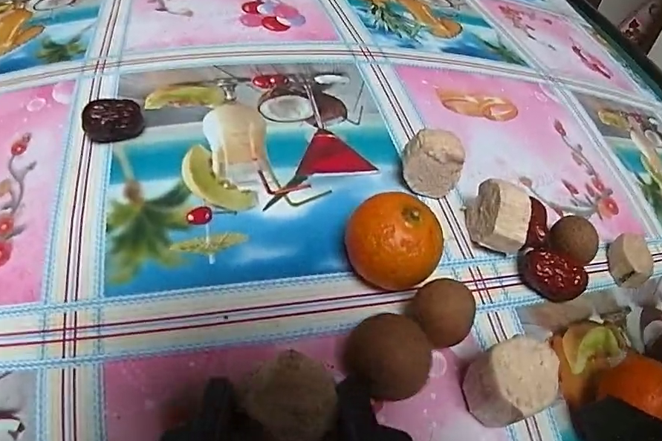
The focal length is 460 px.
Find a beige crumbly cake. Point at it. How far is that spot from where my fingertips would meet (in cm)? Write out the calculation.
Where the fingertips would meet: at (281, 398), depth ≈ 13.1 cm
Beige crumbly cake: at (289, 410), depth ≈ 10.8 cm
Ahead = object depth - fingertip depth = 10.8 - 13.1 = -2.3 cm
Right of the fingertips ≈ 0.2 cm
Down from the fingertips ≈ -0.3 cm
Total distance = sqrt(ahead^2 + right^2 + down^2) = sqrt((-2.3)^2 + 0.2^2 + (-0.3)^2) = 2.3 cm
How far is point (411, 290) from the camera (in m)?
0.154
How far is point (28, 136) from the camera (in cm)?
17.6
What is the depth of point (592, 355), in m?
0.148
